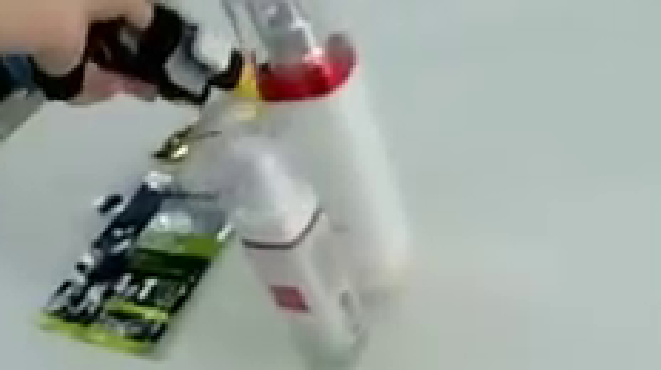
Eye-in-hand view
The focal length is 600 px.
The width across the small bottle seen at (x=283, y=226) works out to 3.5 centimeters.
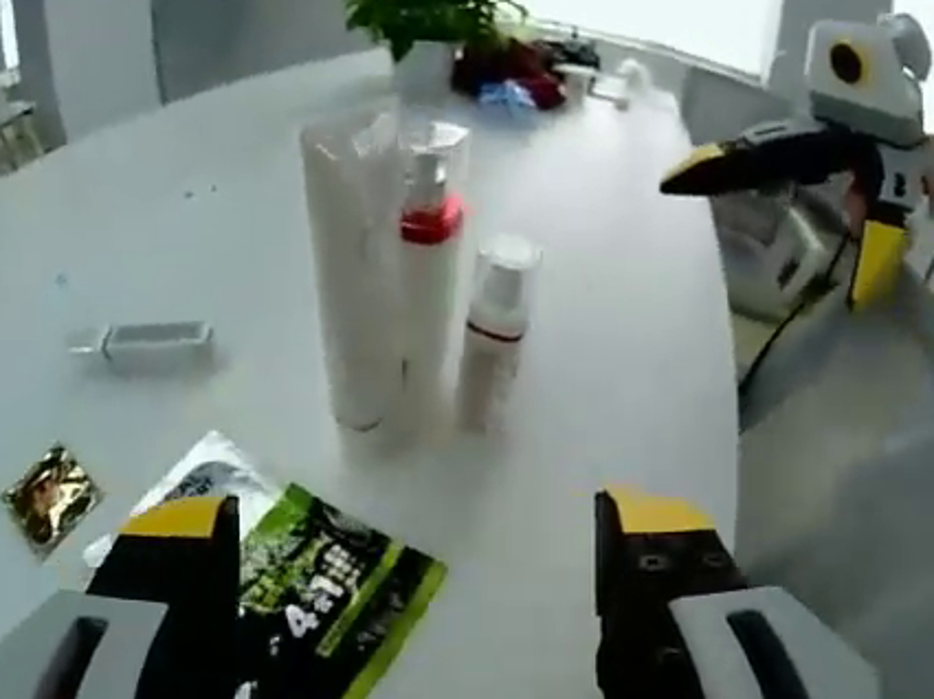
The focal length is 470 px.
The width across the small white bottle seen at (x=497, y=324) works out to 2.6 centimeters.
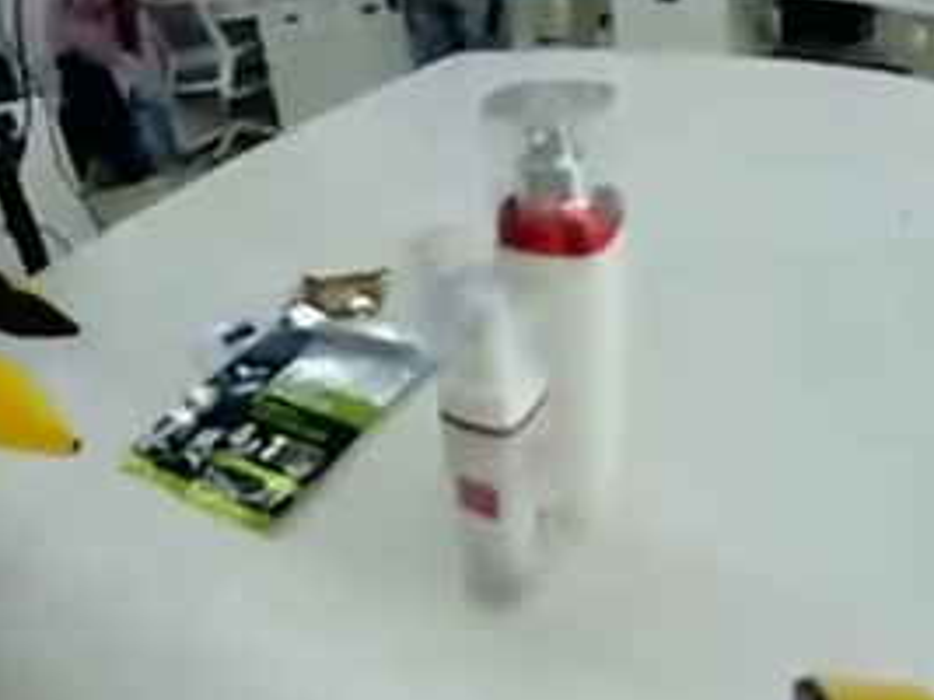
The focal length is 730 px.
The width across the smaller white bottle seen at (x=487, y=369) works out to 2.9 centimeters.
